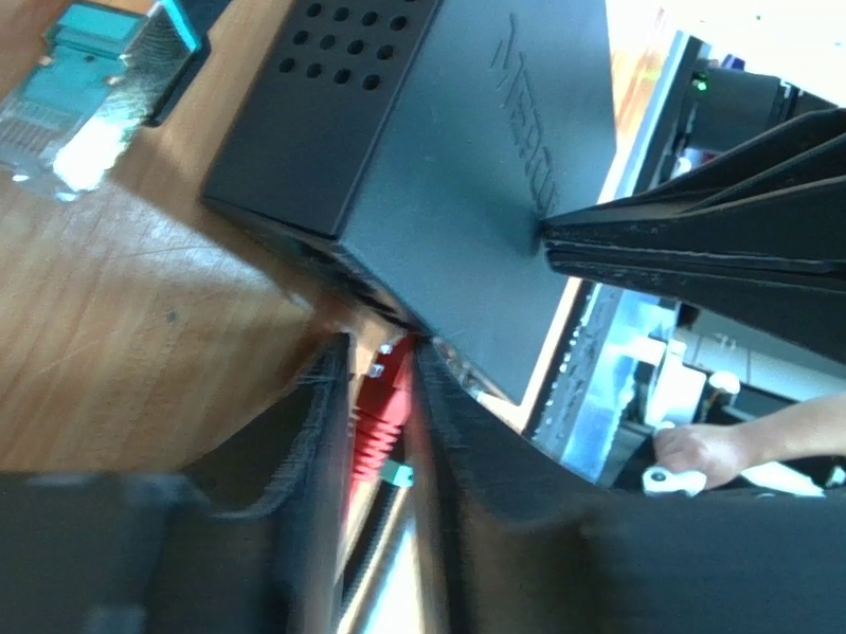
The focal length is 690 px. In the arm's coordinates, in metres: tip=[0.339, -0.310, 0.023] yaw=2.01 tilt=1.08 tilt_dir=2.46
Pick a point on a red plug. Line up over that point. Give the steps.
Red plug: at (382, 404)
Spot straight below the gripper: (380, 355)
Offset right in the image ≈ -0.008 m
Offset up in the image ≈ -0.005 m
Image right, in the arm's axes = (cos(yaw), sin(yaw)) = (cos(2.01), sin(2.01)) = (-0.425, 0.905)
Image up, in the arm's axes = (-sin(yaw), cos(yaw)) = (-0.905, -0.425)
Move = offset right · image right + offset up · image up = -0.008 · (-0.425, 0.905) + (-0.005) · (-0.905, -0.425) = (0.008, -0.005) m
Target = tip + move = (0.339, -0.310) + (0.008, -0.005) = (0.347, -0.315) m
Length of the move = √(0.008² + (-0.005)²) = 0.009 m
Lined up already (within 0.02 m)? 0.009 < 0.02, so yes
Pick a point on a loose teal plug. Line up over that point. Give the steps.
Loose teal plug: at (114, 48)
Spot straight below the gripper: (380, 355)
Offset right in the image ≈ -0.058 m
Offset up in the image ≈ 0.074 m
Image right, in the arm's axes = (cos(yaw), sin(yaw)) = (cos(2.01), sin(2.01)) = (-0.425, 0.905)
Image up, in the arm's axes = (-sin(yaw), cos(yaw)) = (-0.905, -0.425)
Move = offset right · image right + offset up · image up = -0.058 · (-0.425, 0.905) + 0.074 · (-0.905, -0.425) = (-0.042, -0.084) m
Target = tip + move = (0.339, -0.310) + (-0.042, -0.084) = (0.297, -0.394) m
Length of the move = √((-0.042)² + (-0.084)²) = 0.094 m
Lined up already (within 0.02 m)? 0.094 ≥ 0.02, so no
